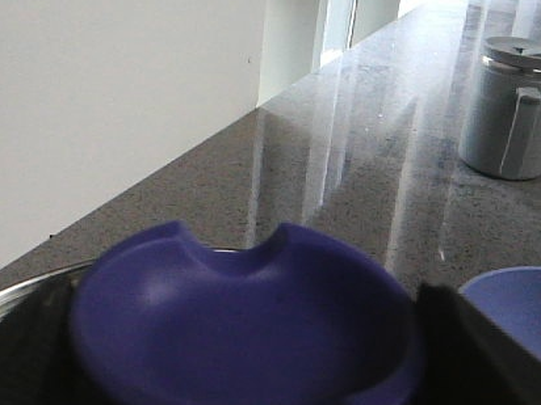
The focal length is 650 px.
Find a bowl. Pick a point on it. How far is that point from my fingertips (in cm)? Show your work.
Where the fingertips would meet: pixel (248, 325), depth: about 11.6 cm
Bowl: pixel (268, 354), depth: about 10.0 cm
Forward = object depth - fingertip depth = 10.0 - 11.6 = -1.6 cm
Right of the fingertips: about 0.3 cm
Down from the fingertips: about 0.0 cm
Straight-line distance = sqrt(forward^2 + right^2 + down^2) = sqrt((-1.6)^2 + 0.3^2 + 0.0^2) = 1.6 cm
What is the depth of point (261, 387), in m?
0.095
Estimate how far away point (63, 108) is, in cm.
44.4
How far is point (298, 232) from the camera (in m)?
0.118
